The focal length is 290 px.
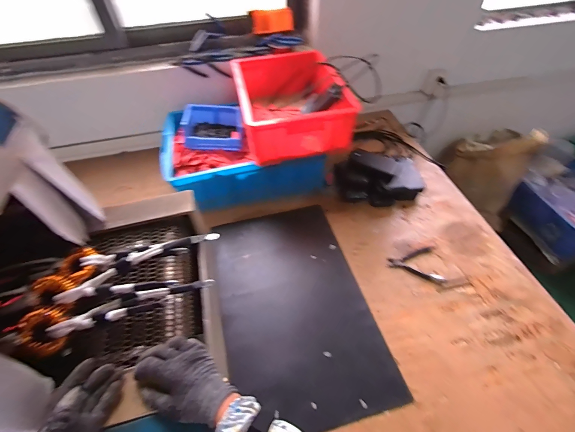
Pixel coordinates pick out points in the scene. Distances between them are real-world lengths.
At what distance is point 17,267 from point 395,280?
812 mm

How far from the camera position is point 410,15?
39.97 inches

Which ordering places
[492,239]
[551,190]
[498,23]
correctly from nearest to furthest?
[492,239]
[498,23]
[551,190]

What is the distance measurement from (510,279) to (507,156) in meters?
0.753

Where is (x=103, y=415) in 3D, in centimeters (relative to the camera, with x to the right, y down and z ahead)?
(-24.9, 27.0, 39.3)

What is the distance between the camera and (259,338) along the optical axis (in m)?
0.691

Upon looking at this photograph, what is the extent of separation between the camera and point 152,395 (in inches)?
15.60

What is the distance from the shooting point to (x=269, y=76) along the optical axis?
0.967 m

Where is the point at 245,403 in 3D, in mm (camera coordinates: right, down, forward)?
(-55, 242, 375)

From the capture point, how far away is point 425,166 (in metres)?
1.039

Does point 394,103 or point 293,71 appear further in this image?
point 394,103

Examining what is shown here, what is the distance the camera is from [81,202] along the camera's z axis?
614mm

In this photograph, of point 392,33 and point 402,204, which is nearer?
point 402,204

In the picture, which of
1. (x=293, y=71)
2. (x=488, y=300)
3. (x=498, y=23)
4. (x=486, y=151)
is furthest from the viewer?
(x=486, y=151)

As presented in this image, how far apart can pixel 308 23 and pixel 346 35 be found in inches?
5.75

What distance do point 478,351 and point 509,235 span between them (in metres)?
1.216

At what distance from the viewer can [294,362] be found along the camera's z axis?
25.59 inches

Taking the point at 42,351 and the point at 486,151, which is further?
the point at 486,151

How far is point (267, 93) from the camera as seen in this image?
1.003 metres

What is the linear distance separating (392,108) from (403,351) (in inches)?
38.73

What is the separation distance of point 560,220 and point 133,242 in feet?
5.920

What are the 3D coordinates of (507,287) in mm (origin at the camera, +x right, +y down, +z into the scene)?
(570, 185, 750)

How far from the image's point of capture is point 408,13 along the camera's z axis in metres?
1.010
